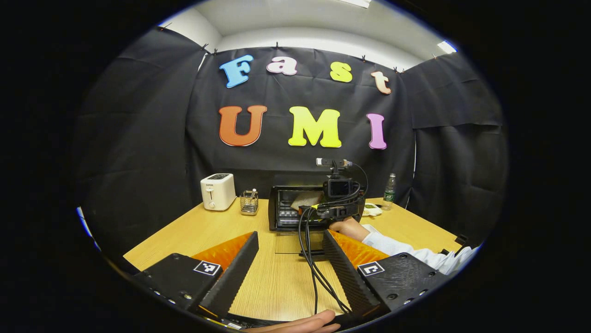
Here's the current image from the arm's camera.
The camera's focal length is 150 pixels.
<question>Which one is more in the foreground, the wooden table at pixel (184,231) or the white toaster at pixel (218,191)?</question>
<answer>The wooden table</answer>
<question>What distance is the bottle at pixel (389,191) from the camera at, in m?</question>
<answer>Approximately 0.634 m</answer>
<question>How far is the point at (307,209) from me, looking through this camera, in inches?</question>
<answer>Approximately 13.5 in</answer>
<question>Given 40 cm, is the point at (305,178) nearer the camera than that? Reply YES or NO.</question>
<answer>NO</answer>
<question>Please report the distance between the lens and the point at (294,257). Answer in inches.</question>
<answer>Approximately 13.4 in</answer>
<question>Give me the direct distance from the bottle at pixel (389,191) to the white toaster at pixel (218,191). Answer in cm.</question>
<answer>Approximately 82.4 cm</answer>
